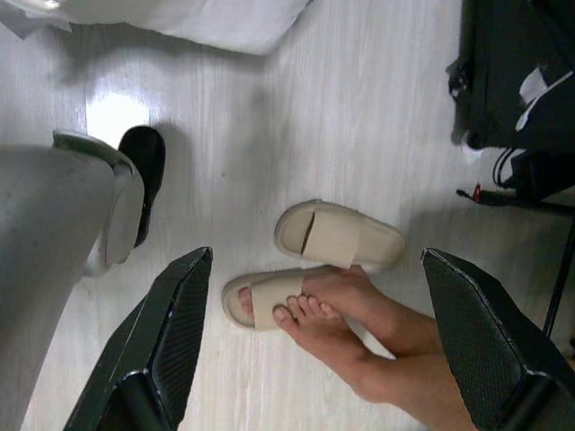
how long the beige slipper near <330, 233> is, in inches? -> Around 8.9 in long.
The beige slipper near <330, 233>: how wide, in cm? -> It's about 9.6 cm across.
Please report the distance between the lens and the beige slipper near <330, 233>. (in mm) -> Estimated at 589 mm.
